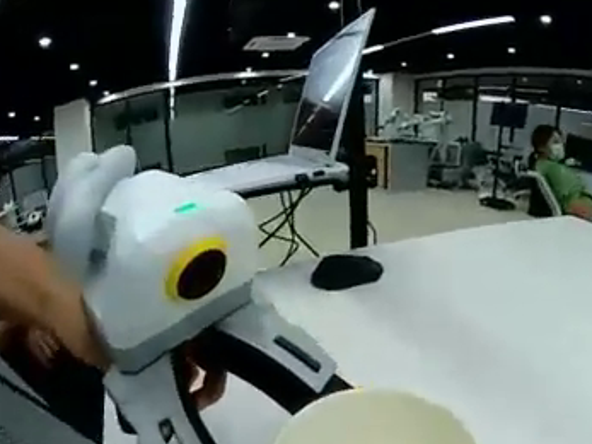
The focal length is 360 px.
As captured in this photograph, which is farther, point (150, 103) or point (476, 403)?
point (150, 103)

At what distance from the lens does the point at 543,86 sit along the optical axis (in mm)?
4173

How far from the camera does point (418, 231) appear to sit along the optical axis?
3.17m

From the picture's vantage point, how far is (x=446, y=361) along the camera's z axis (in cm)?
30.7

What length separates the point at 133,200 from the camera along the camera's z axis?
0.401 ft

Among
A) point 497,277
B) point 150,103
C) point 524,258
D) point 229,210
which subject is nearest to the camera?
point 229,210

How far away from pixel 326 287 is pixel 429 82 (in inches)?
239.71

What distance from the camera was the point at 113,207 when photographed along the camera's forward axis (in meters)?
0.12

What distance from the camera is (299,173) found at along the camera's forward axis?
1.634 ft

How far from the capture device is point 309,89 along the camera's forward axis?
28.22 inches

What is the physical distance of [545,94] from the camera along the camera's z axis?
417.5 centimetres

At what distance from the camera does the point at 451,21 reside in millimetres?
3939

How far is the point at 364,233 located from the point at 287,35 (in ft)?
16.37

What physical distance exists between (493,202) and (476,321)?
4.34 meters

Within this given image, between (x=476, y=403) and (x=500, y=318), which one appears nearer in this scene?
(x=476, y=403)

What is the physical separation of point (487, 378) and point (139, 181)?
12.49 inches

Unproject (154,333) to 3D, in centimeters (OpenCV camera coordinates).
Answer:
(-5.7, 4.0, 13.0)

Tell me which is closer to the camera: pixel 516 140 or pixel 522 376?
pixel 522 376

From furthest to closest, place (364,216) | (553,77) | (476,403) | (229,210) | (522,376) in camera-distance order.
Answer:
1. (553,77)
2. (364,216)
3. (522,376)
4. (476,403)
5. (229,210)

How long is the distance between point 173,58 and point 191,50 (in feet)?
1.02

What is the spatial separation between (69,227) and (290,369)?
119mm

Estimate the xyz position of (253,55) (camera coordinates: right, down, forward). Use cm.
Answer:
(-82.0, -282.4, 558.3)

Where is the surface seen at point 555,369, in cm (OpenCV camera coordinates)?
(25.6, 13.5, 26.6)
